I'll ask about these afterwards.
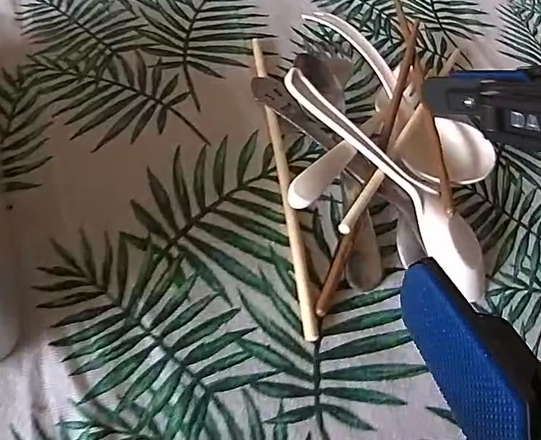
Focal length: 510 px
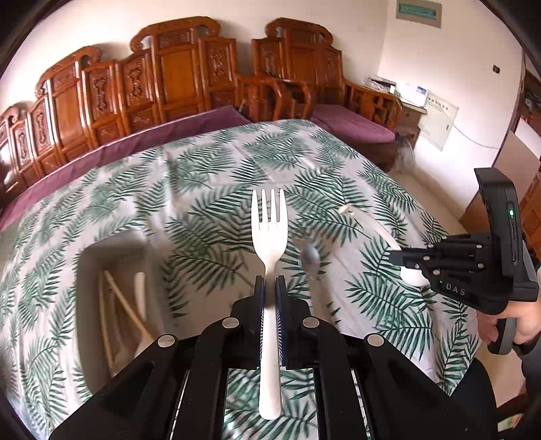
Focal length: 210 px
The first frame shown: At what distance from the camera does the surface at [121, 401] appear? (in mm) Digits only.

188

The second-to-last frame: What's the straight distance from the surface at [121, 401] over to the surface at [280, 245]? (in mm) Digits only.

102

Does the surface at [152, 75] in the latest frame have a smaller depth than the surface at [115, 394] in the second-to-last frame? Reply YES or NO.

NO

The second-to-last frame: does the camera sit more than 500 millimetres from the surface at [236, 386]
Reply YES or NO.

NO

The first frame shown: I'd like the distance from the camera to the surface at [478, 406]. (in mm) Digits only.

87

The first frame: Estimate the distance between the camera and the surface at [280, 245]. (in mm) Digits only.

239

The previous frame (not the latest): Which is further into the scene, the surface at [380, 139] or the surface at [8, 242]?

surface at [380, 139]

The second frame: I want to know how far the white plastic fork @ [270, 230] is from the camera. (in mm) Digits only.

150

